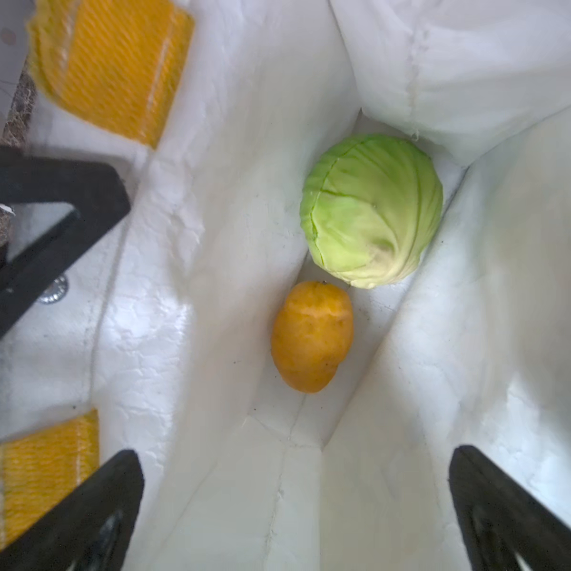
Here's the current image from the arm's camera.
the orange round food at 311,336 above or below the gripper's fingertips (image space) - Above.
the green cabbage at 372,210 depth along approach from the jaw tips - 5.0 inches.
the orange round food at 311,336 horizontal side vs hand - Right.
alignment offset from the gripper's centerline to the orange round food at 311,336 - Right: 0.5 inches; down: 2.1 inches.
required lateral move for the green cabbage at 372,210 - Right.
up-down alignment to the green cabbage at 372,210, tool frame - Up: 1.5 inches.
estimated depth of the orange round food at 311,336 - 9.4 inches.
